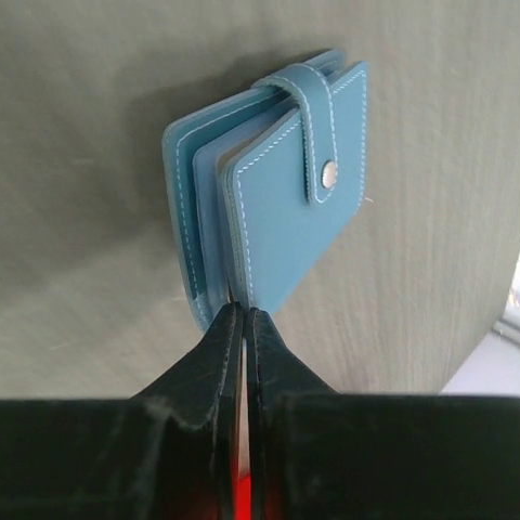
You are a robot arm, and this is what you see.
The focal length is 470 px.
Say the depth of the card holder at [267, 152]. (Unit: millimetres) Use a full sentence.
The distance from the camera to the card holder at [267, 152] is 139mm.

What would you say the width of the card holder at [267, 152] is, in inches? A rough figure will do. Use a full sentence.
The real-world width of the card holder at [267, 152] is close to 3in.

